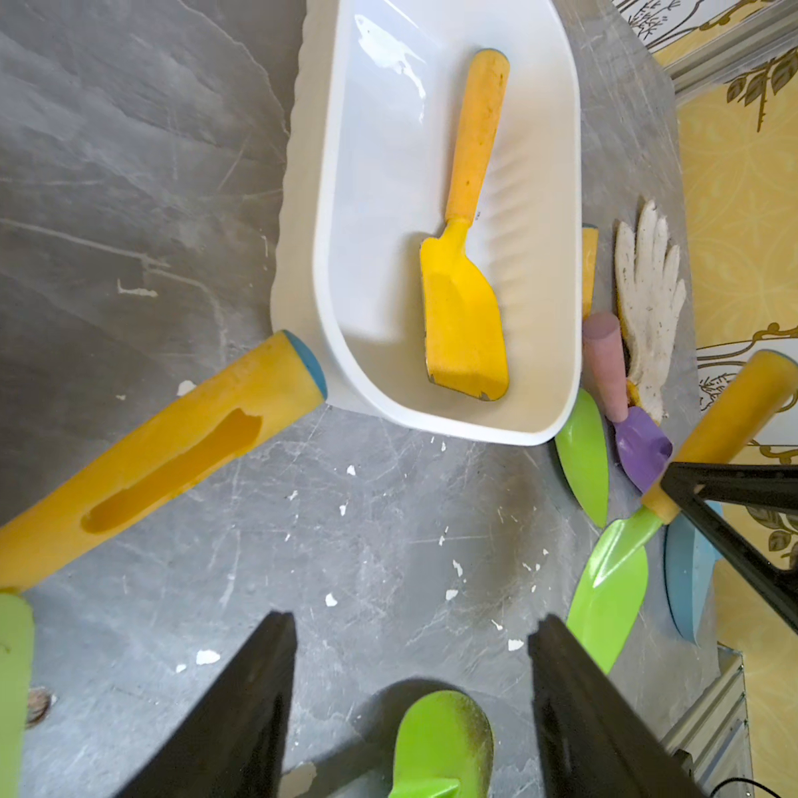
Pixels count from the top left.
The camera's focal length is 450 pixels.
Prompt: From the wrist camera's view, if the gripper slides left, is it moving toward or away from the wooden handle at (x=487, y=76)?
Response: Away from

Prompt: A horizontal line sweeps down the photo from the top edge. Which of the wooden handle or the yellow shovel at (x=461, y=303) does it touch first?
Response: The wooden handle

